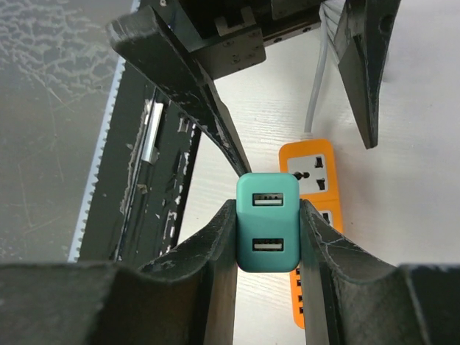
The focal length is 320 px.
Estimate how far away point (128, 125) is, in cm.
37.3
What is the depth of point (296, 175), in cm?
28.1
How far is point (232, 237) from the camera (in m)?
0.110
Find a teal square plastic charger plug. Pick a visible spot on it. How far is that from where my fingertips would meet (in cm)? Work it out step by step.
Where the fingertips would meet: pixel (268, 205), depth ≈ 15.0 cm
Teal square plastic charger plug: pixel (267, 223), depth ≈ 12.6 cm
Ahead = object depth − fingertip depth = 12.6 − 15.0 = -2.4 cm
Right of the fingertips ≈ 0.0 cm
Down from the fingertips ≈ 0.5 cm
Straight-line distance = √(ahead² + right² + down²) = √((-2.4)² + 0.0² + 0.5²) = 2.5 cm
